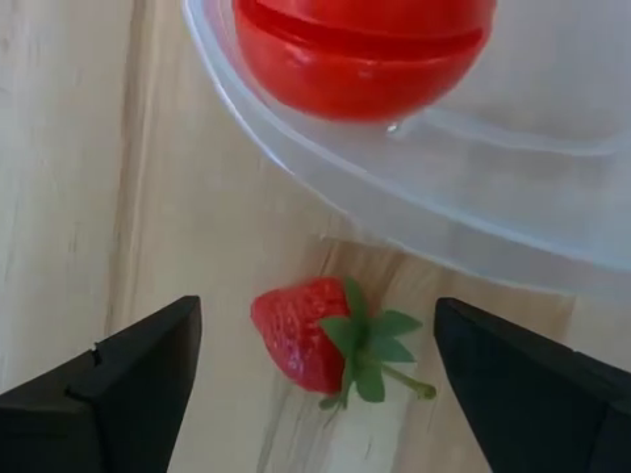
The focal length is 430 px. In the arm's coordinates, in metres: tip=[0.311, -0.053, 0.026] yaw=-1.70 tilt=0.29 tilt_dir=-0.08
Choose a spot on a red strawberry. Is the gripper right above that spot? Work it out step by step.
Red strawberry: pixel (310, 337)
Where the gripper would land: (315, 299)
Error right in the image ≈ -0.002 m
Error up in the image ≈ -0.010 m
Image right, in the arm's axes = (cos(yaw), sin(yaw)) = (cos(-1.70), sin(-1.70)) = (-0.129, -0.992)
Image up, in the arm's axes = (-sin(yaw), cos(yaw)) = (0.992, -0.129)
Move = error right × image right + error up × image up = -0.002 × (-0.129, -0.992) + (-0.010) × (0.992, -0.129) = (-0.010, 0.003) m
New position = tip + move = (0.311, -0.053) + (-0.010, 0.003) = (0.301, -0.050) m
Distance to move = √((-0.010)² + 0.003²) = 0.010 m
Lined up (within 0.02 m)? 0.010 < 0.02, so yes
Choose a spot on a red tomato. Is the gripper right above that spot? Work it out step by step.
Red tomato: pixel (363, 54)
Where the gripper would land: (315, 299)
Error right in the image ≈ 0.008 m
Error up in the image ≈ 0.060 m
Image right, in the arm's axes = (cos(yaw), sin(yaw)) = (cos(-1.70), sin(-1.70)) = (-0.129, -0.992)
Image up, in the arm's axes = (-sin(yaw), cos(yaw)) = (0.992, -0.129)
Move = error right × image right + error up × image up = 0.008 × (-0.129, -0.992) + 0.060 × (0.992, -0.129) = (0.058, -0.016) m
New position = tip + move = (0.311, -0.053) + (0.058, -0.016) = (0.369, -0.069) m
Distance to move = √(0.058² + (-0.016)²) = 0.060 m
Lined up (within 0.02 m)? 0.060 ≥ 0.02, so no
